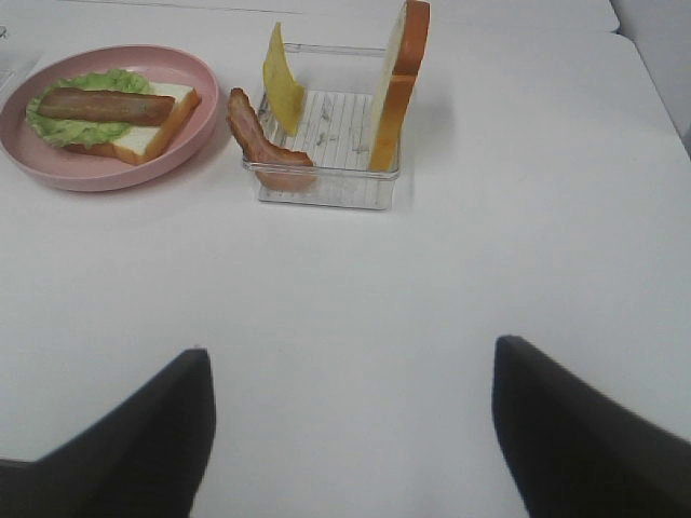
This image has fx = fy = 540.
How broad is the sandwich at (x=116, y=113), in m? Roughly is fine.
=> 0.15 metres.
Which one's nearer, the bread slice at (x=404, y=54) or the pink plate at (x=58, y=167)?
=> The bread slice.
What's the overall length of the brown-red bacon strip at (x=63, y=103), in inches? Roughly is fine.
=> 5 inches.
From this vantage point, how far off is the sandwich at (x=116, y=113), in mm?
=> 509 millimetres.
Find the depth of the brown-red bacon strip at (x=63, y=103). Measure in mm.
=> 519 millimetres.
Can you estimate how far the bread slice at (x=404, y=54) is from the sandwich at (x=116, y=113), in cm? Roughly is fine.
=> 28 centimetres.
